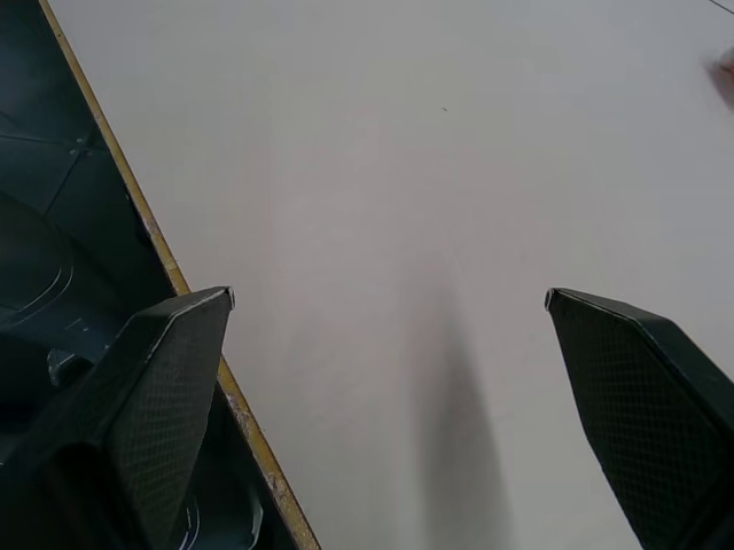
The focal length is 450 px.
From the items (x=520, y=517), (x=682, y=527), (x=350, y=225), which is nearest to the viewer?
(x=682, y=527)

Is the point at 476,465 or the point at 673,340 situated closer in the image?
the point at 673,340

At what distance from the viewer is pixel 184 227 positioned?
6.01 inches

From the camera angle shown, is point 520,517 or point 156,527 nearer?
point 156,527

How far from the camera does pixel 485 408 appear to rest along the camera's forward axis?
0.132 meters

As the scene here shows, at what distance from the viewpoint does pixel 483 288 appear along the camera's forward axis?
6.05 inches

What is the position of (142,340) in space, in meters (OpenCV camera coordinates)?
(-0.033, 0.010, 0.067)

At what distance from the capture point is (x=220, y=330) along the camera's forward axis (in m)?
0.095

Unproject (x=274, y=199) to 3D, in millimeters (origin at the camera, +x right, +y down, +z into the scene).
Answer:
(-31, -27, 164)

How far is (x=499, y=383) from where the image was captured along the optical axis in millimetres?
136

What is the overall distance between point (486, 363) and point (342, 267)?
0.183ft

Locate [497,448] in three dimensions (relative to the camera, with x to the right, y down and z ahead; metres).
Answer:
(0.038, 0.049, 0.126)

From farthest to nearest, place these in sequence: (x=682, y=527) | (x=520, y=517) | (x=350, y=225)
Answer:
(x=350, y=225), (x=520, y=517), (x=682, y=527)

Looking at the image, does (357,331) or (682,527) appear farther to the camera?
(357,331)

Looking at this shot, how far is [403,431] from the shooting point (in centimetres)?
12.6

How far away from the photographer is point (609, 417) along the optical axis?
0.076m

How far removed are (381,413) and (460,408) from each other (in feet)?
0.077

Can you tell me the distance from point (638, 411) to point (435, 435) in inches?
2.61

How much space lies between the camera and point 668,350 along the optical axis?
0.066m

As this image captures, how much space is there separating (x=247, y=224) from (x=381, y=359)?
0.066 meters

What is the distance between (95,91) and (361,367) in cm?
16.5

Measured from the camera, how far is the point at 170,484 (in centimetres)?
6.9
